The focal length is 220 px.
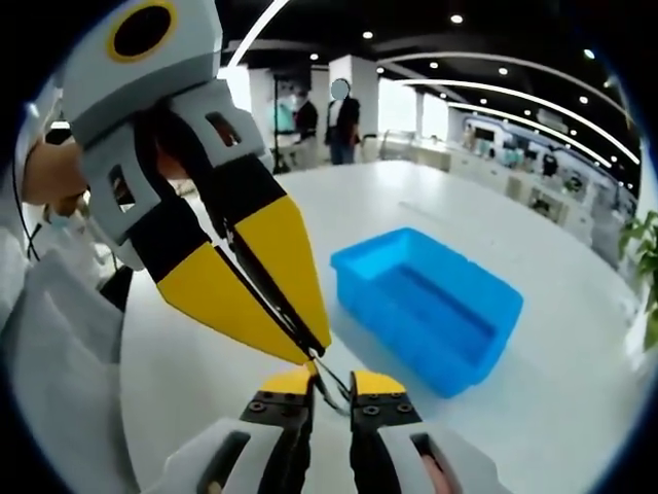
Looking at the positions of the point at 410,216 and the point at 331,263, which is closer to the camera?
the point at 331,263

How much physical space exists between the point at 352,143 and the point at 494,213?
7.351 ft

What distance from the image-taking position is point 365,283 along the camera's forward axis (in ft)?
0.601

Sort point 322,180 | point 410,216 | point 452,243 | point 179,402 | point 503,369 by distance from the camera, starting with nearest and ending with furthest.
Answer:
point 179,402 → point 503,369 → point 452,243 → point 410,216 → point 322,180

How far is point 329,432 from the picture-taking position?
12.5cm

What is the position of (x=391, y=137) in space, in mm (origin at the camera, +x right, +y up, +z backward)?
(794, 1670, -2475)

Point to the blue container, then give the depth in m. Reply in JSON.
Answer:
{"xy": [396, 334], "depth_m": 0.175}

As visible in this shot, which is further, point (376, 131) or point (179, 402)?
point (376, 131)

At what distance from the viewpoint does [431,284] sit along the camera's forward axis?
24.7cm

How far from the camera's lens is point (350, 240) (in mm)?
344

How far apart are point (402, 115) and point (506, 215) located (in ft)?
15.373

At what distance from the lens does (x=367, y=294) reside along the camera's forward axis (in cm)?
18.8

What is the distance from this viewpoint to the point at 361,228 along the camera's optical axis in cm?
37.7

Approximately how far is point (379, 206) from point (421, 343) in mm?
368

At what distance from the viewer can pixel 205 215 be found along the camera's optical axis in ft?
1.506

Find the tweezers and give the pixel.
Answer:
(322, 382)

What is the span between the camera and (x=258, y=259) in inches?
2.45

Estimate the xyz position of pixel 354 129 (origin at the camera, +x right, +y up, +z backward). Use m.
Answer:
(0.266, 1.565, -2.196)

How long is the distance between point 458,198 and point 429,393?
0.590 meters
